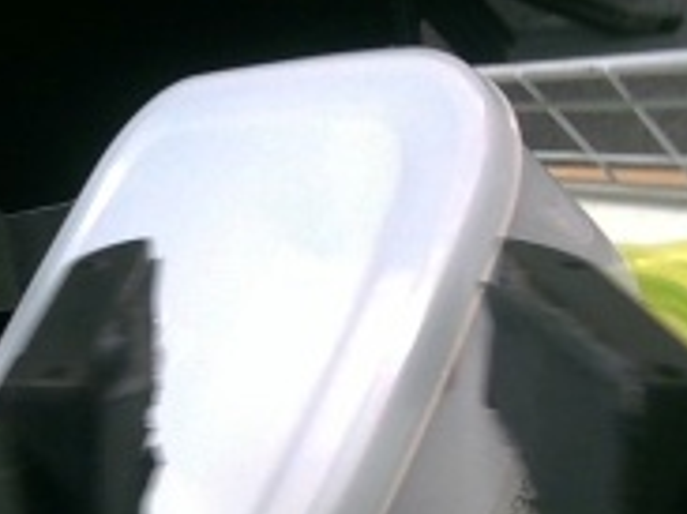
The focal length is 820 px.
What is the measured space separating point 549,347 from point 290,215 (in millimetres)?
71

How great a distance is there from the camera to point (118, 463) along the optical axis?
0.078 m

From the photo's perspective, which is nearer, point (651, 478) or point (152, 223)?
point (651, 478)

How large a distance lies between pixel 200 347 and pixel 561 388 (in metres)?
0.080

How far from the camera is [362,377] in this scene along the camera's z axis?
0.112 metres

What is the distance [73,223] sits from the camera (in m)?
0.200

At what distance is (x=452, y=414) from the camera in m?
0.117

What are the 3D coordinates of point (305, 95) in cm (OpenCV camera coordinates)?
(-0.7, -3.1, 15.5)

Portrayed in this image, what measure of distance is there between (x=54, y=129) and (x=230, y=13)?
36.4 cm

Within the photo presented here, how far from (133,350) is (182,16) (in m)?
1.287

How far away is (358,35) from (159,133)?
1.376 m

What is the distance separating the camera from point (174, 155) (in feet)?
0.600

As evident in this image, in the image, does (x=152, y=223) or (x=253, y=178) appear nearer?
(x=253, y=178)

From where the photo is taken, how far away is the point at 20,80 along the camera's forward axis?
113.4 cm

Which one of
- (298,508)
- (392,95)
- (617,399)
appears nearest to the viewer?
(617,399)

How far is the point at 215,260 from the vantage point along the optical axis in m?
0.153

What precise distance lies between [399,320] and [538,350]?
0.032m

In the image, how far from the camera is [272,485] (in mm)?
114

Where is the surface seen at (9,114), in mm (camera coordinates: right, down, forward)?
(-481, -205, 1128)

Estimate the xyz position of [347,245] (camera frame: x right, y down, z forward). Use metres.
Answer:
(0.000, -0.002, 0.128)

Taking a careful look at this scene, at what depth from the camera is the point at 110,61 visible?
1219 mm

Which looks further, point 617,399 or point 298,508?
point 298,508

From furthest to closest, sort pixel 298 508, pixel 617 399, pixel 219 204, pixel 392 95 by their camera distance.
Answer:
pixel 219 204
pixel 392 95
pixel 298 508
pixel 617 399
